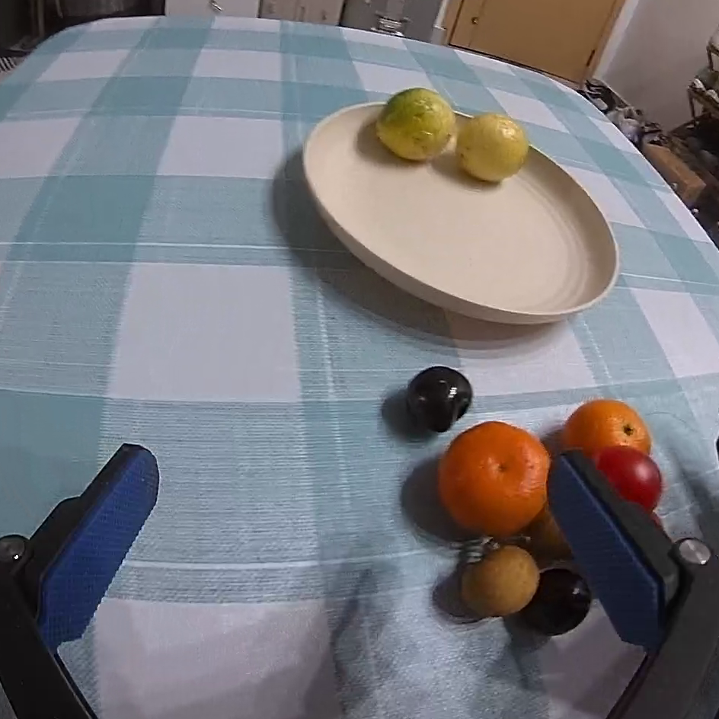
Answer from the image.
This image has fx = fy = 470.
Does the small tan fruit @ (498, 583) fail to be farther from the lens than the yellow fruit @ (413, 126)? yes
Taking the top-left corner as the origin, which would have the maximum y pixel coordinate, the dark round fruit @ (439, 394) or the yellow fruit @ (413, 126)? the dark round fruit
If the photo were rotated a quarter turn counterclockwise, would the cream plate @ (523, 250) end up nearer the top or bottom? top
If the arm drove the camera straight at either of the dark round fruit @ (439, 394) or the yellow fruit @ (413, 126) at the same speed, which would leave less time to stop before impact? the dark round fruit
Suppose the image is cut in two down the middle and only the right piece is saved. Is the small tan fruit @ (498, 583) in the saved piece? yes
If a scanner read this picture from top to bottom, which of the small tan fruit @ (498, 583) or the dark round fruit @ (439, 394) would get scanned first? the dark round fruit
